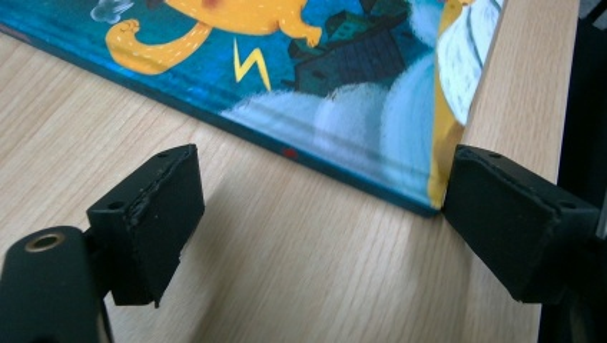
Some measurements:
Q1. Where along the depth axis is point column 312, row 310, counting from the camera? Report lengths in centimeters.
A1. About 9.2 centimeters

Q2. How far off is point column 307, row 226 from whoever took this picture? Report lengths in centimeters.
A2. About 10.3 centimeters

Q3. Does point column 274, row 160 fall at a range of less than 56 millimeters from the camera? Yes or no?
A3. No

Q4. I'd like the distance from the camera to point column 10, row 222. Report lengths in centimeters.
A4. About 9.8 centimeters

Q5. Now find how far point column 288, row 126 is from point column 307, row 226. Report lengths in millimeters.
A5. About 37 millimeters

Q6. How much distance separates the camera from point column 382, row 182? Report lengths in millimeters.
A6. About 107 millimeters

